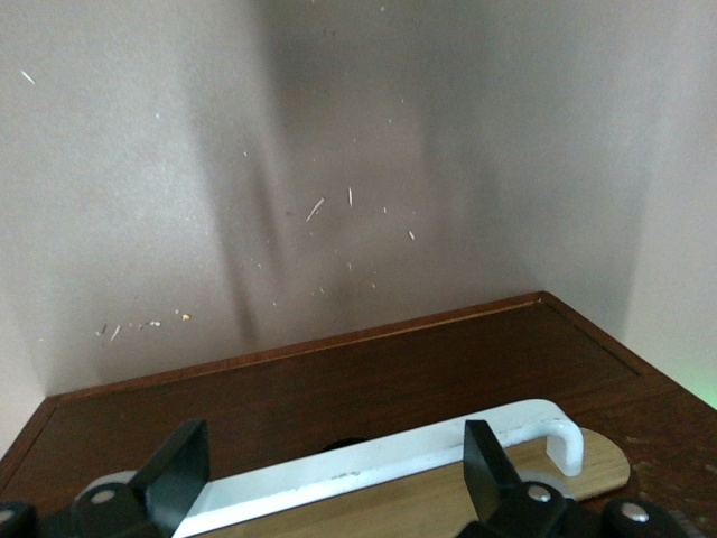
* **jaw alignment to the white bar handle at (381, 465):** 1.7 cm right, 0.4 cm down
